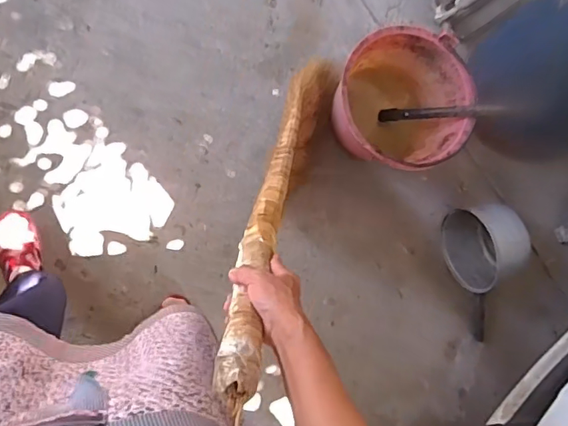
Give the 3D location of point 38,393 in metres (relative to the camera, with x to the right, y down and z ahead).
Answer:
(-0.279, 0.205, 0.568)

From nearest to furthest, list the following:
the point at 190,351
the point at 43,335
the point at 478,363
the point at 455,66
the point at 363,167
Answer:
the point at 190,351 → the point at 43,335 → the point at 455,66 → the point at 363,167 → the point at 478,363

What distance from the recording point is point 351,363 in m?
1.214

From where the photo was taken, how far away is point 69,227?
1085mm

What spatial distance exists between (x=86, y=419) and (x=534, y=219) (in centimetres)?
128.2

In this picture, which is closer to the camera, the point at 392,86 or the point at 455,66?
the point at 455,66

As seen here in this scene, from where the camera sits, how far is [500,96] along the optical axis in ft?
3.694

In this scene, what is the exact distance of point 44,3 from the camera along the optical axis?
109.8 cm

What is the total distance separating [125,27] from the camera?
1.127m

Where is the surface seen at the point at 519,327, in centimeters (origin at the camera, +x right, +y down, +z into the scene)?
(58.7, 28.6, 124.6)

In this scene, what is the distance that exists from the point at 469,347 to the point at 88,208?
967 millimetres

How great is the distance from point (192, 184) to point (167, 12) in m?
0.396

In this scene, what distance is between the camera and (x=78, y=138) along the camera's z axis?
1098 mm

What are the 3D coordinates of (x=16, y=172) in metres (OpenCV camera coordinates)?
(-0.577, -0.088, 1.077)

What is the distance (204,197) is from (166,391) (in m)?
0.762

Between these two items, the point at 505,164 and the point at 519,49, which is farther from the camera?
the point at 505,164

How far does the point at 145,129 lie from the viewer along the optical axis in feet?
3.702

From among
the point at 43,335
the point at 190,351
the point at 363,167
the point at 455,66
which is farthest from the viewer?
the point at 363,167

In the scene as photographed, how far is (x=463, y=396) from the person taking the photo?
1256 mm

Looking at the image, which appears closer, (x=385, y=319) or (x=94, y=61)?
(x=94, y=61)

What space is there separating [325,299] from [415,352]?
27.9cm

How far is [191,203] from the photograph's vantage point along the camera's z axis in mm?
1138

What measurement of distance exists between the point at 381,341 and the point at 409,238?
0.262 m
